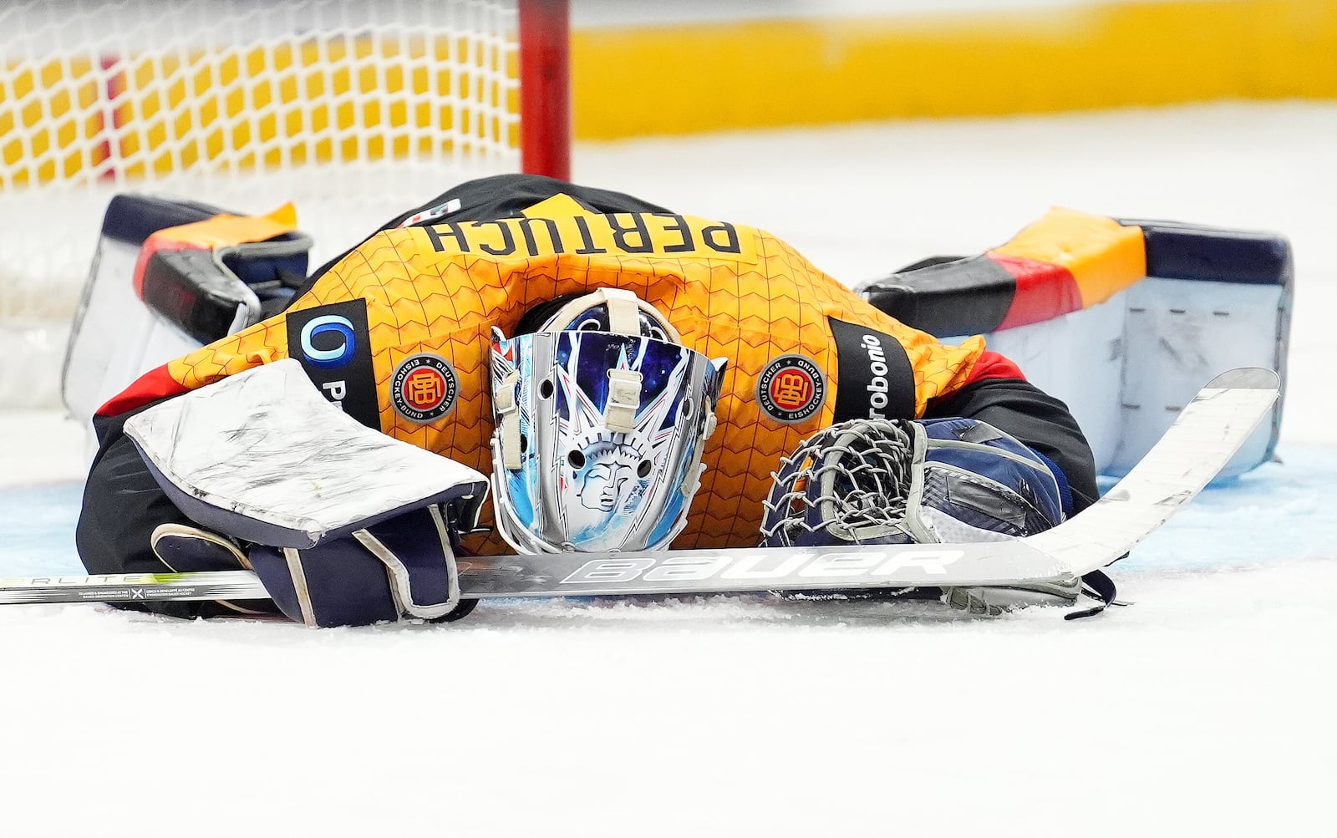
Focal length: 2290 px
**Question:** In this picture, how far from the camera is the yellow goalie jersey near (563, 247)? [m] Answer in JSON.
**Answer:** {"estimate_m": 2.6}

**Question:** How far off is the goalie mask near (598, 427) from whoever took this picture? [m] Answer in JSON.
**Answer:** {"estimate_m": 2.4}

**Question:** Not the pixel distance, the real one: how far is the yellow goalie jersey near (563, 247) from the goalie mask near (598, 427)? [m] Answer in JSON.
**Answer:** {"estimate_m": 0.3}

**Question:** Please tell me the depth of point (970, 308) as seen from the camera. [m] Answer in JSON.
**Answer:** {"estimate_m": 3.1}

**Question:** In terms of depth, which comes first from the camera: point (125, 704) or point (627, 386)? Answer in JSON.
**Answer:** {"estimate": "point (125, 704)"}

